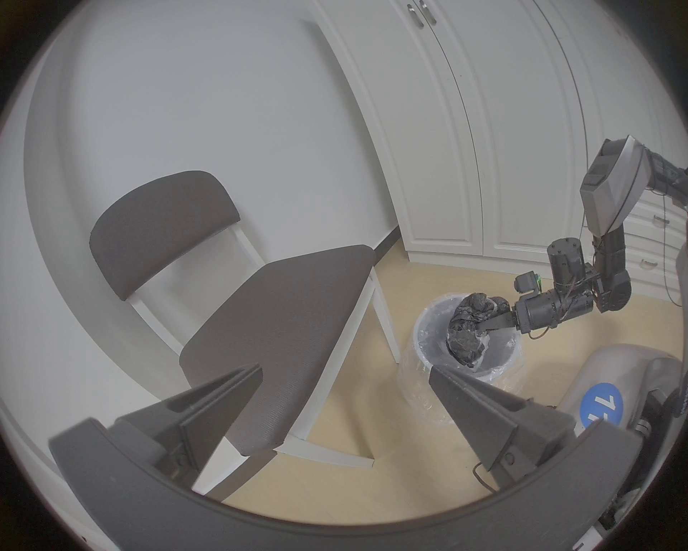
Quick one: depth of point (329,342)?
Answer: ~21.8 cm
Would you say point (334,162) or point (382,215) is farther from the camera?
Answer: Point (382,215)
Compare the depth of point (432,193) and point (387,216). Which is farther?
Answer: Point (387,216)
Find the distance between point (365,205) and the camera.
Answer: ~102.6 cm
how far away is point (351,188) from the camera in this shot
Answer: ~93.6 cm
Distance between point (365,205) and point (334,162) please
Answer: ~30.5 cm
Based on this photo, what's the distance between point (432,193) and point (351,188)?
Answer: ~43.1 cm
